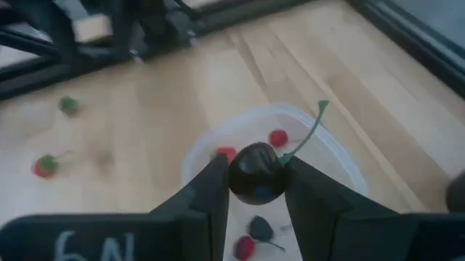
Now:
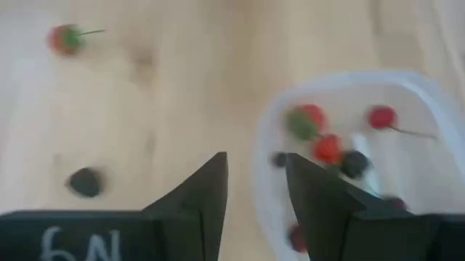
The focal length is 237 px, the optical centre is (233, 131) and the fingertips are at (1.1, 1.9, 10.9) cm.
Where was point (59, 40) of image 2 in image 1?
[42, 167]
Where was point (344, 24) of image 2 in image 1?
[238, 86]
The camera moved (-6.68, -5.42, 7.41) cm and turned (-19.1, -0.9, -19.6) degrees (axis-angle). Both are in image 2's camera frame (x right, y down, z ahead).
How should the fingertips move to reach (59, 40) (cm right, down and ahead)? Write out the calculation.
Match in image 1: (42, 167)
Lens distortion: small
Without the rotation = (42, 167) rotated by (19.1, 0.9, 19.6) degrees = (51, 20)
Parallax in y = 20 - 40 = -20 px
Pixels from centre = 20 - 131 = -111 px
Depth = (focal length · move down - pixels from centre · move ahead) / parallax = (237 · (-5.42) - (-111) · 7.41) / (-20) = (-1284.54 - (-822.51)) / (-20) = -462.03 / (-20) = 23.1 cm
Right of the camera ≈ -17.1 cm
Down from the camera ≈ -8.9 cm
Offset = (right, down, depth) - fingertips = (-17.1, -8.9, 23.1) - (1.1, 1.9, 10.9) = (-18.2, -10.8, 12.2) cm
Is that point where the fingertips would close? no
